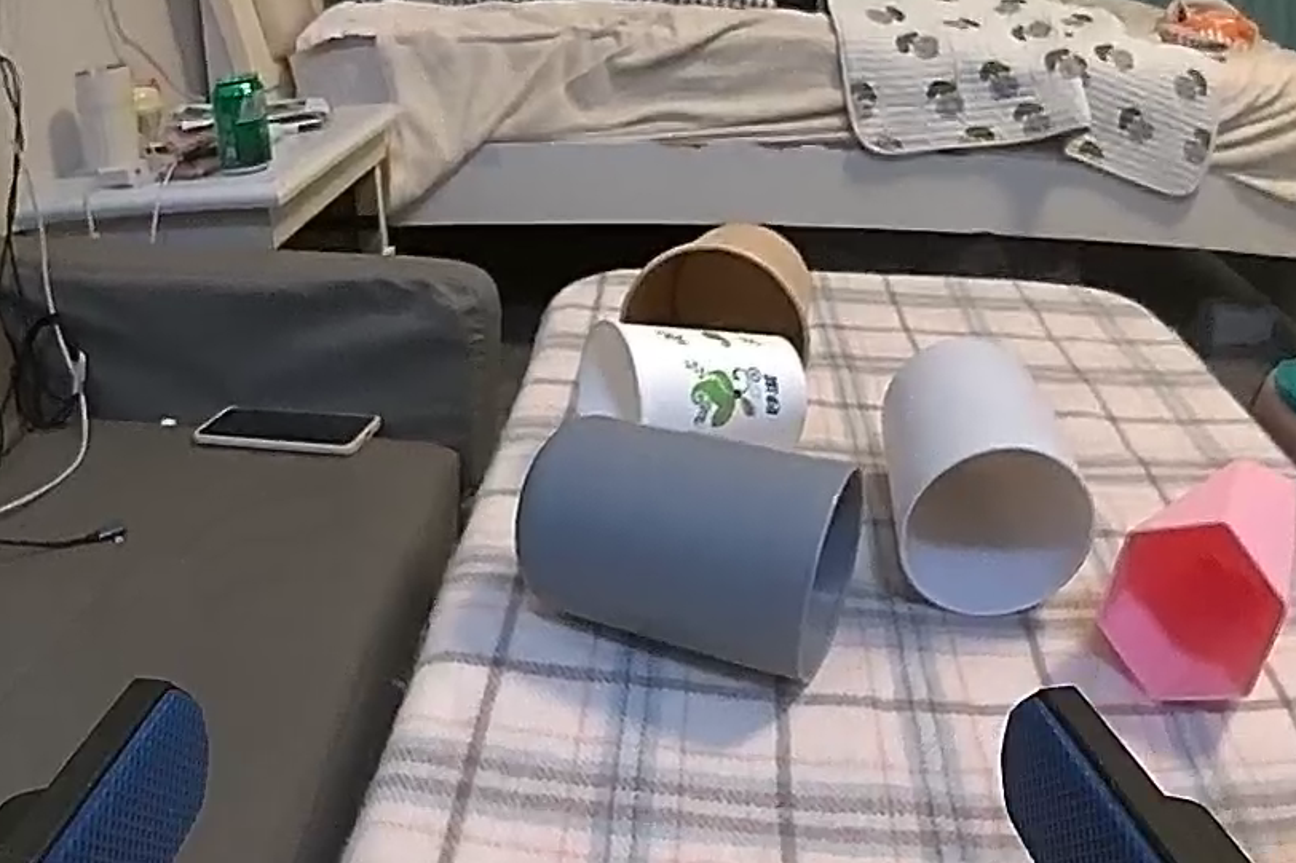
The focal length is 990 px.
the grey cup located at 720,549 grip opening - 7 cm
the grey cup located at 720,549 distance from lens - 29 cm
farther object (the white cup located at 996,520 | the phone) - the phone
